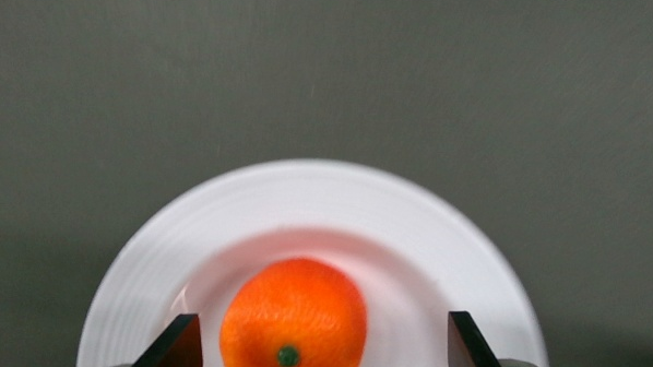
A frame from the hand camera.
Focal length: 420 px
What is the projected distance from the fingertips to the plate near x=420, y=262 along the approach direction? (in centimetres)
3.2
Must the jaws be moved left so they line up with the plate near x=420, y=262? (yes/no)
No
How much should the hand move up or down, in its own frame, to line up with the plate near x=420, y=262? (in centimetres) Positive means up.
2.2
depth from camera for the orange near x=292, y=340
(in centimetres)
16.6
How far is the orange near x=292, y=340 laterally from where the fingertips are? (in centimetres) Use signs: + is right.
-1.4
